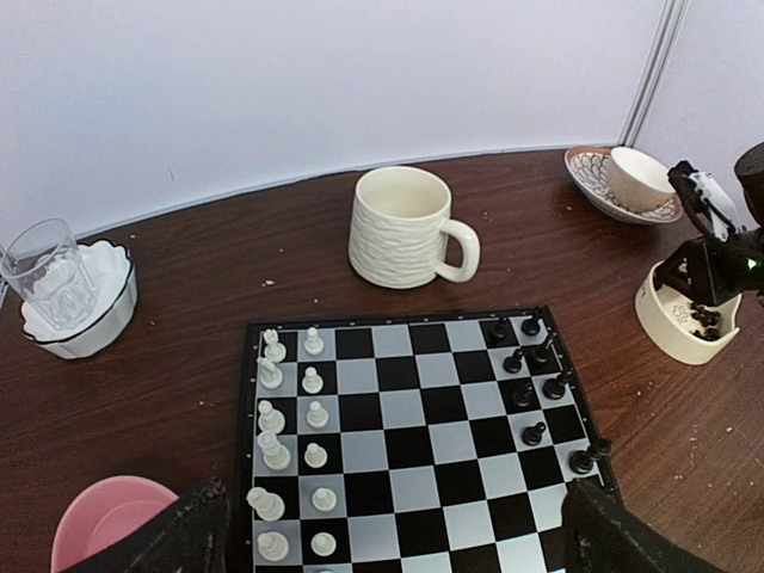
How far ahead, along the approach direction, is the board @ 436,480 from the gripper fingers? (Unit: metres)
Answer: 0.121
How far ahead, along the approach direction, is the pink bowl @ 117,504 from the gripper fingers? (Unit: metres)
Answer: 0.074
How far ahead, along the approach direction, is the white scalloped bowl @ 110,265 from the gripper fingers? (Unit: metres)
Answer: 0.276
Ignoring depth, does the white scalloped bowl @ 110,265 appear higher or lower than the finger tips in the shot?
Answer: higher
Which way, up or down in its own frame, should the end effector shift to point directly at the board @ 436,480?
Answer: down
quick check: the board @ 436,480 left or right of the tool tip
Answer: right
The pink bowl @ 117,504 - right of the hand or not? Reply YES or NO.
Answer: NO
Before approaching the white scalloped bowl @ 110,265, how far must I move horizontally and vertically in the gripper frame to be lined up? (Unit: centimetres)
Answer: left 30.8 and down 2.9
